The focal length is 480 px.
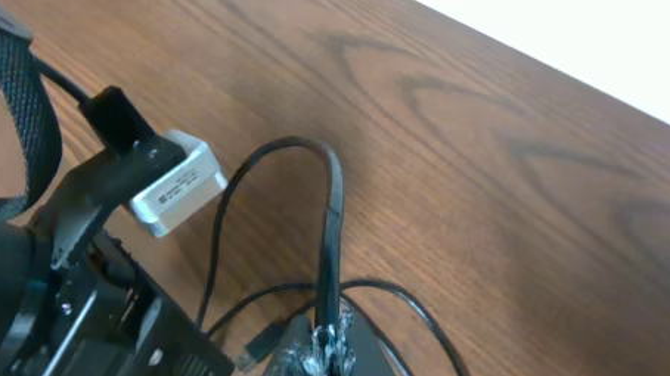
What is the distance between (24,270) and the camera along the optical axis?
0.174 m

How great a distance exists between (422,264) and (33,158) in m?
0.269

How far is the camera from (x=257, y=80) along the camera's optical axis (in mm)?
450

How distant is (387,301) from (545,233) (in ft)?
0.435

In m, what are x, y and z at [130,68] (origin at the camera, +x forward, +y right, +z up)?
(0.462, -0.200, 0.117)

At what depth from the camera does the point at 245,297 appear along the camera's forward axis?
1.141ft

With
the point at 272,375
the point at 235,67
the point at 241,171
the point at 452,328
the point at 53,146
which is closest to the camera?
the point at 272,375

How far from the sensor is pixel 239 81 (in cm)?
45.0

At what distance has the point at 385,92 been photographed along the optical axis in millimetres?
439

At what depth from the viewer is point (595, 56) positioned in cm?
41.6

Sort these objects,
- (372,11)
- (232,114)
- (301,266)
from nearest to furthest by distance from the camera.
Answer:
(301,266) → (232,114) → (372,11)

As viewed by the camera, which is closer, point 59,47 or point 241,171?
point 241,171

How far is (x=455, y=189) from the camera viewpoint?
15.29 inches

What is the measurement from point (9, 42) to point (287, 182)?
0.869 feet

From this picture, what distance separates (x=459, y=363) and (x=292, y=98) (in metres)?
0.262

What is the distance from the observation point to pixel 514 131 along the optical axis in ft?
1.361

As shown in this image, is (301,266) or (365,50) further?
(365,50)

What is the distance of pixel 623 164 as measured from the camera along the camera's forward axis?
15.62 inches

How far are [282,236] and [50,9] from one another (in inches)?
14.94

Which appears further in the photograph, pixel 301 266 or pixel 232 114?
pixel 232 114

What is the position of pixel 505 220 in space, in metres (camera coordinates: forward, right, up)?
(0.374, 0.131, -0.025)

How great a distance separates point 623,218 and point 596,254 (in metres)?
0.040

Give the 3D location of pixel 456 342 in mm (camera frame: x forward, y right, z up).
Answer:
(330, 83, -106)
